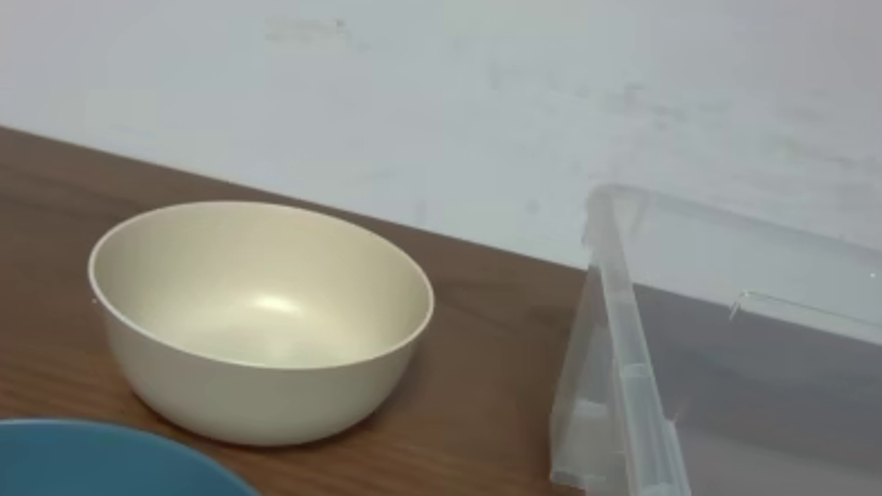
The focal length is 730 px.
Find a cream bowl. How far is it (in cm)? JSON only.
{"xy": [268, 304], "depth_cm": 43.9}
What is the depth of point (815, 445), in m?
0.438
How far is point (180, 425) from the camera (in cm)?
34.4
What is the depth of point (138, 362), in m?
0.323
